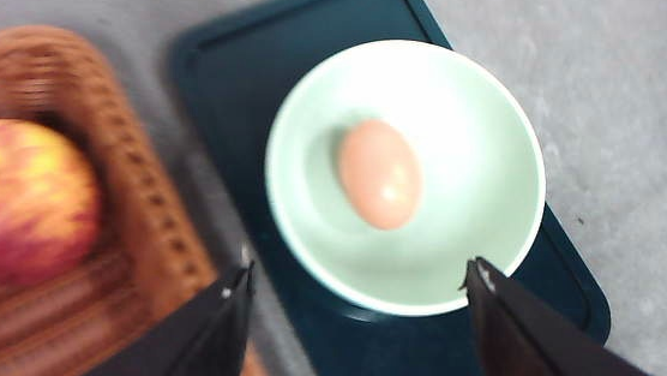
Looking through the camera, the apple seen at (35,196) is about 8.8 inches away.
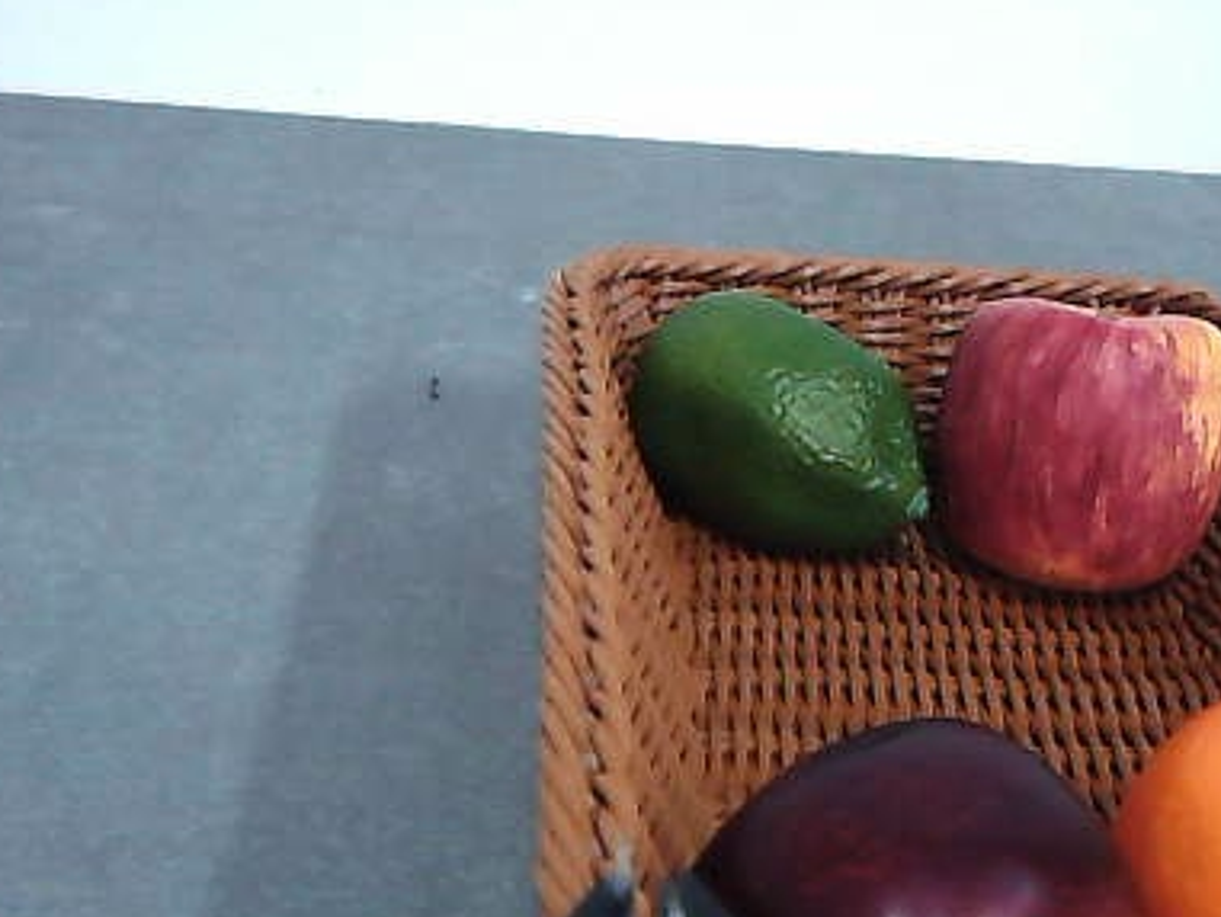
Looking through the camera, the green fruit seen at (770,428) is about 13.8 inches away.
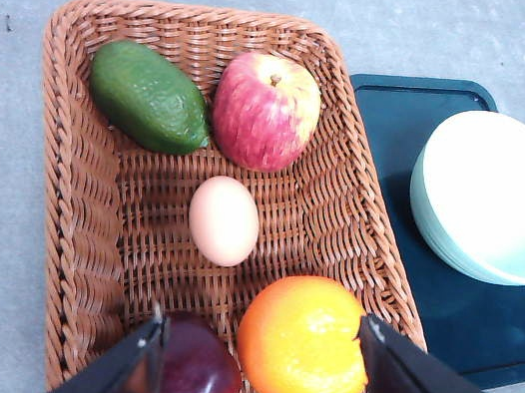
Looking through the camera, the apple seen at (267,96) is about 10.8 inches away.
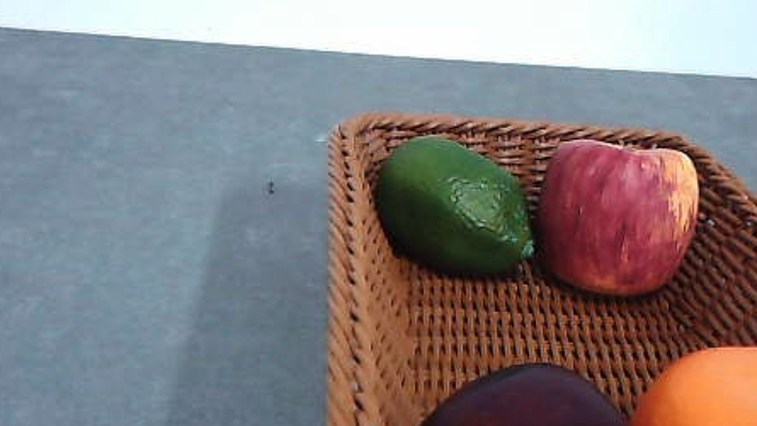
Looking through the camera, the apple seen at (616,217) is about 13.1 inches away.
